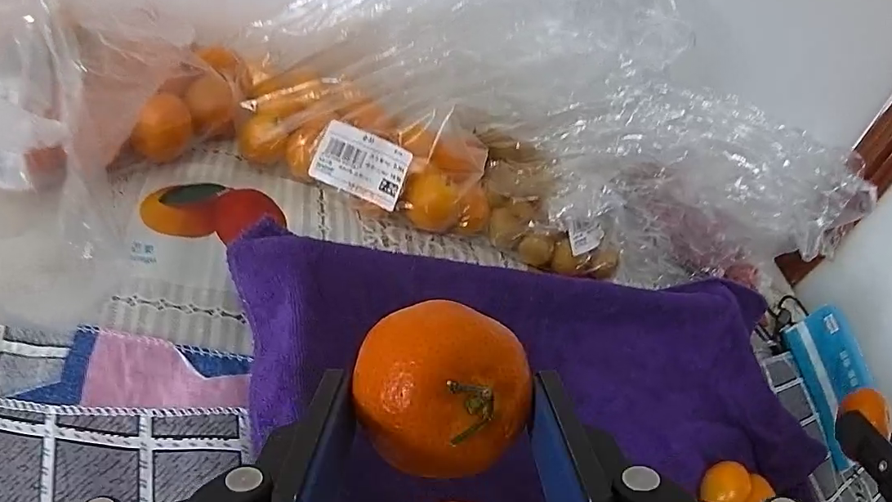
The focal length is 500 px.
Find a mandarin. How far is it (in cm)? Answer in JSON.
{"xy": [442, 387], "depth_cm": 10.2}
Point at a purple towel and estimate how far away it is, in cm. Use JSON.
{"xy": [654, 367], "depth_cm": 31.4}
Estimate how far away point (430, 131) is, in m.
0.285
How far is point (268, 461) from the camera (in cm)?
8.1
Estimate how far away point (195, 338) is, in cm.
20.4
